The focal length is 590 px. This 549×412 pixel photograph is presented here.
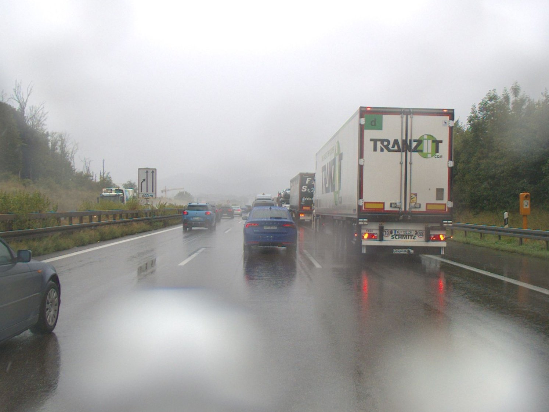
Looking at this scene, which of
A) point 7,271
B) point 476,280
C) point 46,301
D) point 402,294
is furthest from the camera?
point 402,294

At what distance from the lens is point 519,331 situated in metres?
7.31

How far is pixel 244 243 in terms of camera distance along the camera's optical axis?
60.3ft

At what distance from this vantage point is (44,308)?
6592 mm

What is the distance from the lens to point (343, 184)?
1603 cm

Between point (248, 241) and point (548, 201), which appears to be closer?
point (248, 241)

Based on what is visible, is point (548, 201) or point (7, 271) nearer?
point (7, 271)

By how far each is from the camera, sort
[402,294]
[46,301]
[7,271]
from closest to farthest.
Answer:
[7,271], [46,301], [402,294]

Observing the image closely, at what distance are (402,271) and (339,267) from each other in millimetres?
25173

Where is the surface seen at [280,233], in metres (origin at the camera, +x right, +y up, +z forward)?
(0.19, -0.82, 18.49)

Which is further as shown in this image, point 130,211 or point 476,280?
point 130,211

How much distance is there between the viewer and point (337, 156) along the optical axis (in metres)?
15.9

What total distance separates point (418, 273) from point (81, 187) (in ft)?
76.9

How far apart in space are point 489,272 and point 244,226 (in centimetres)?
749

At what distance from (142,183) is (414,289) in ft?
65.2

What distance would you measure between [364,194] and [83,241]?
36.0ft

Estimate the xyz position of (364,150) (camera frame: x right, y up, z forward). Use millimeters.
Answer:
(2381, 1393, 15754)

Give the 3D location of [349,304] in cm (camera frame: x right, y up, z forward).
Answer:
(200, -250, 1583)

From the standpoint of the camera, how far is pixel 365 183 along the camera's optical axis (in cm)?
1590

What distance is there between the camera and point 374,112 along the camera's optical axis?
15907 millimetres

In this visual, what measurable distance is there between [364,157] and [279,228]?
3923 mm

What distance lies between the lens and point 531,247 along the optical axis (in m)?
20.5

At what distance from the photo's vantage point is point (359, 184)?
16011 mm
